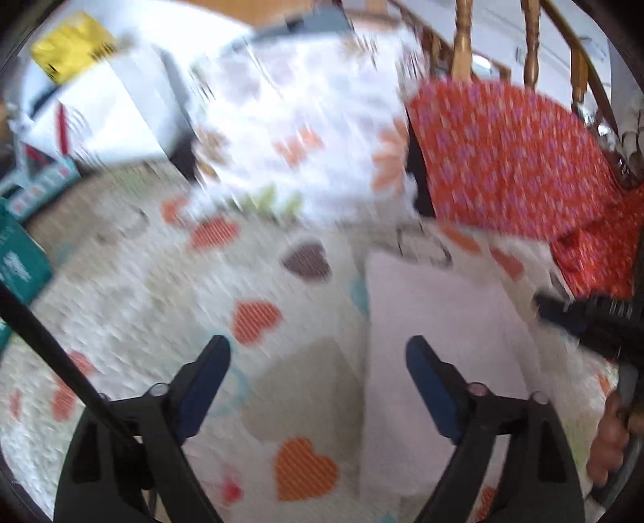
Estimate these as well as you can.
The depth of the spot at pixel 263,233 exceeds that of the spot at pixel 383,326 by 160 millimetres.
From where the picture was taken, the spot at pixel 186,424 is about 60 millimetres away.
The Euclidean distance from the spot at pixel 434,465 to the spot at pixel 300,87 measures 523 millimetres.
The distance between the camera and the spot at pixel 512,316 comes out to 251 millimetres.
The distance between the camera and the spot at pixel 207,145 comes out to 407 millimetres.
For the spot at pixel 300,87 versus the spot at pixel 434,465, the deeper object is the spot at pixel 300,87.
